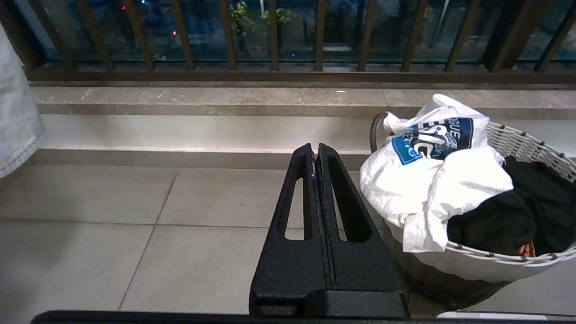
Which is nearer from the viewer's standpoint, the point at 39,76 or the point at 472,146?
the point at 472,146

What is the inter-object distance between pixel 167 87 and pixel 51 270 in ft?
1.97

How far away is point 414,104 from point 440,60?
180 mm

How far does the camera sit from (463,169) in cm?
48.1

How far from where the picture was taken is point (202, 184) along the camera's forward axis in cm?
98.9

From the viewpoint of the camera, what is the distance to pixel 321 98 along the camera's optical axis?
2.823ft

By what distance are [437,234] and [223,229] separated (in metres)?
0.60

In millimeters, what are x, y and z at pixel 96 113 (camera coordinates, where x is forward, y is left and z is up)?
(884, 587, 157)

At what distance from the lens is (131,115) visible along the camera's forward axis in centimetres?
91.2

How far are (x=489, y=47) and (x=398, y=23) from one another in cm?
29.3

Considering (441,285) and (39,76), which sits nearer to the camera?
(441,285)

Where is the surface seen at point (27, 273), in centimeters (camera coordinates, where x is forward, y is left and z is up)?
(77.2, 69.9, -29.2)

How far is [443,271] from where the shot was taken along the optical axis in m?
0.54

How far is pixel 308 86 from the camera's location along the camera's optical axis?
89.4 cm

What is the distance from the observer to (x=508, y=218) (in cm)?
52.6

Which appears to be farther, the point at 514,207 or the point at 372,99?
the point at 372,99

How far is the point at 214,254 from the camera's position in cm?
81.4
